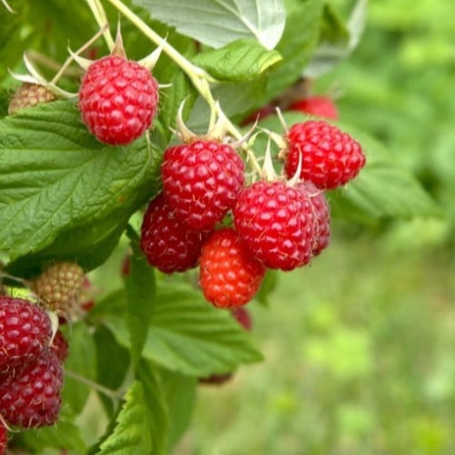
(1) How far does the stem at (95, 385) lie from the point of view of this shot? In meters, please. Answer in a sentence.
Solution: The range from the camera to the stem at (95, 385) is 0.445 m.
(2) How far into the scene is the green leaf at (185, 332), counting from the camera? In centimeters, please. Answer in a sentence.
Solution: From where the picture was taken, the green leaf at (185, 332) is about 48.8 cm away.
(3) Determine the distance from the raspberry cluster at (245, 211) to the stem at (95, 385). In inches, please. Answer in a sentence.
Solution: In the real scene, the raspberry cluster at (245, 211) and the stem at (95, 385) are separated by 4.3 in, point to point.
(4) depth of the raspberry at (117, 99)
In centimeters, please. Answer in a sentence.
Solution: Looking through the camera, the raspberry at (117, 99) is about 34.7 cm away.
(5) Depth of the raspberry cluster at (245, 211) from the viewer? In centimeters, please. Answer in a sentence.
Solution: The range from the camera to the raspberry cluster at (245, 211) is 35.4 cm.
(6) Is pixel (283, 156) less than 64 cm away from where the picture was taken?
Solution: Yes
